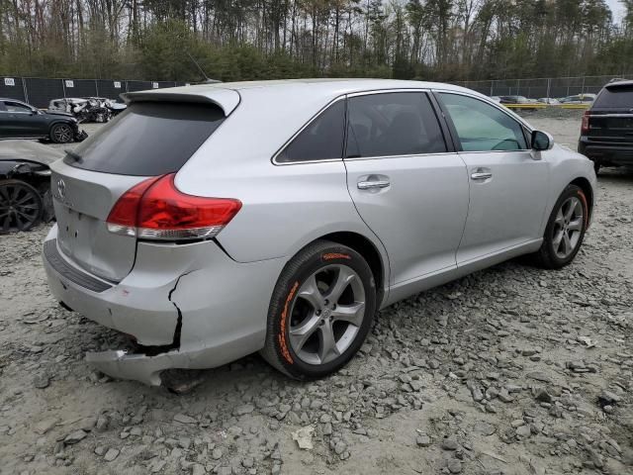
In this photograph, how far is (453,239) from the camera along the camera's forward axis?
3393 millimetres

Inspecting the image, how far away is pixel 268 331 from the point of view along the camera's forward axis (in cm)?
252

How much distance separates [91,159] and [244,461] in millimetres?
1673

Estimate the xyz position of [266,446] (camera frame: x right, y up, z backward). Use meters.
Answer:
(-0.23, -0.96, -2.39)

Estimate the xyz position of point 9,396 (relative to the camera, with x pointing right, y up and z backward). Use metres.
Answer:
(-1.65, -0.85, -2.78)

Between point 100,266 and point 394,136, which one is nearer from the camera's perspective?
point 100,266

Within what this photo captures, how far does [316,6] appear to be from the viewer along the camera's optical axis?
200 ft

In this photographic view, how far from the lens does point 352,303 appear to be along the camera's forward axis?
2.92 metres

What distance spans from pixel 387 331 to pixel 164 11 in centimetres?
5533

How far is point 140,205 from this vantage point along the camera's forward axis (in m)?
2.23

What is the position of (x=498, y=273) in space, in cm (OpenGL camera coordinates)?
(157, -31, -448)

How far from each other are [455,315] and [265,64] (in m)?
50.6

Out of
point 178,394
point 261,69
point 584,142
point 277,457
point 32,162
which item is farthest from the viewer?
point 261,69

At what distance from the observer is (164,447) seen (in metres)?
2.39

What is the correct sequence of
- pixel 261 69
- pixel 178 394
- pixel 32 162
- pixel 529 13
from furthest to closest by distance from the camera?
pixel 529 13, pixel 261 69, pixel 32 162, pixel 178 394

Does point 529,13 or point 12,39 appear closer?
point 12,39

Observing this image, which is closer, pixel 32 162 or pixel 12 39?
pixel 32 162

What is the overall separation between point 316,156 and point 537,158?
217 cm

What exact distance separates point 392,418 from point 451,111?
2059mm

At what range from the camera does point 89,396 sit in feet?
9.08

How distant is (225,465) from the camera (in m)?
2.27

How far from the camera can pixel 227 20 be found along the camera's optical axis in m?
55.8

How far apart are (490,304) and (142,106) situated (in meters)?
2.76
